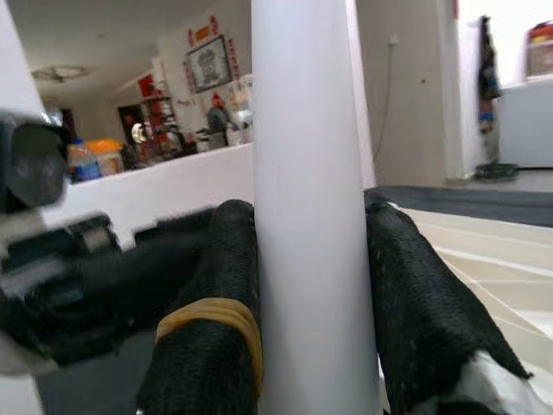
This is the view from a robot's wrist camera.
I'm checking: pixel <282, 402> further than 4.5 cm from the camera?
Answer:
yes
